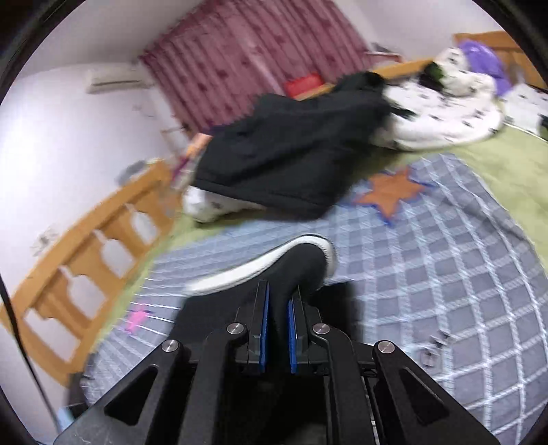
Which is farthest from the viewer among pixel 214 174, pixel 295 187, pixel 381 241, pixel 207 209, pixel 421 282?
pixel 207 209

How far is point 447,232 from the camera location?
0.235m

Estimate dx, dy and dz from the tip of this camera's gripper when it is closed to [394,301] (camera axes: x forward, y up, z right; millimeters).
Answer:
(87, -46, 139)

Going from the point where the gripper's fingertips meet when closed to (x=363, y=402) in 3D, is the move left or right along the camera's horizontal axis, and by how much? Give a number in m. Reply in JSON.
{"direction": "right", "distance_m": 0.023}

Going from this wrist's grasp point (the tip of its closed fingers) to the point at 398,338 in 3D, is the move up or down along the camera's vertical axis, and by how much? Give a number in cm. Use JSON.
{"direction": "down", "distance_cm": 7.6}

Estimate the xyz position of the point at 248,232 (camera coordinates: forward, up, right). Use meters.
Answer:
(0.542, 0.002, -0.075)

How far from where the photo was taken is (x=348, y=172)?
0.417m

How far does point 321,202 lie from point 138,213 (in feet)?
3.252

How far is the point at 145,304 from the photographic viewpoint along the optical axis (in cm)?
54.7

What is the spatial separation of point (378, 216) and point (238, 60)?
7.786 ft

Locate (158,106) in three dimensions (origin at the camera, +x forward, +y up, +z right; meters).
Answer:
(1.999, 1.595, -1.504)

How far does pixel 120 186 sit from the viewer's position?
142.6 centimetres

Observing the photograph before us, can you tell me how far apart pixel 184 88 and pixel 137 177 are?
174.7cm

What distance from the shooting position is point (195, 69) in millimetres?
1775

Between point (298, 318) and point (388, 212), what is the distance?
0.331m

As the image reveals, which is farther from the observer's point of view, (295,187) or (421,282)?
(295,187)

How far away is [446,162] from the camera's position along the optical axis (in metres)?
0.297

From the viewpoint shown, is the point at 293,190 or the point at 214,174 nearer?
the point at 293,190

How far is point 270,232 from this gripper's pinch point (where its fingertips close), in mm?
367

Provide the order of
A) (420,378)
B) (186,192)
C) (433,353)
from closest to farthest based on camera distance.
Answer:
(420,378) → (433,353) → (186,192)

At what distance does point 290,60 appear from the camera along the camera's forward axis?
65.78 inches

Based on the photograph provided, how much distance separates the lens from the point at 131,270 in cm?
80.4

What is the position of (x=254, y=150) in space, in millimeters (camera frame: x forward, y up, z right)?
(495, 205, -58)

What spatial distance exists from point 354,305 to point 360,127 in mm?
364

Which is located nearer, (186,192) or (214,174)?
(214,174)

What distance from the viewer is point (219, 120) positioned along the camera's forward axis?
2164mm

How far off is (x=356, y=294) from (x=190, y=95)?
2.702 meters
